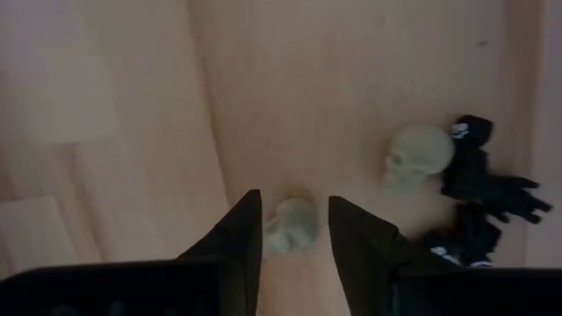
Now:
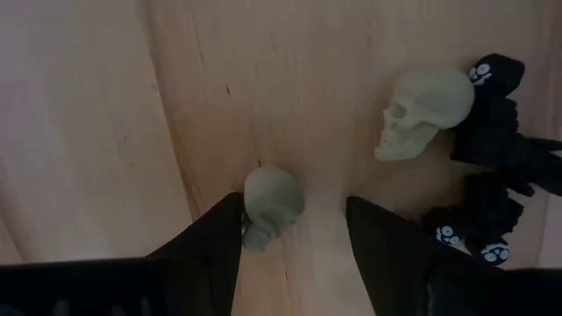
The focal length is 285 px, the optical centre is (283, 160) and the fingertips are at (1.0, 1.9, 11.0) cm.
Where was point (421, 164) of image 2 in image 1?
[418, 196]
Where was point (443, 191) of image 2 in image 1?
[437, 218]
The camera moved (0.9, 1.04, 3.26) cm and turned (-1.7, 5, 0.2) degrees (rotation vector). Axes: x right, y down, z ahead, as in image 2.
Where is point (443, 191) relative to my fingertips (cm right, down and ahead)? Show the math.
Match in image 1: (437, 218)
Lens distortion: too large to triangulate
Depth ≈ 10.4 cm
Right of the camera = (x − centre x) × depth ÷ focal length = (443 − 283) × 10.4 ÷ 285 = 5.8 cm
Down from the camera = (y − centre y) × depth ÷ focal length = (191 − 160) × 10.4 ÷ 285 = 1.1 cm
From the fingertips = (right, down, depth) − fingertips = (5.8, 1.1, 10.4) − (1.0, 1.9, 11.0) = (4.8, -0.8, -0.6) cm
Between the fingers? maybe
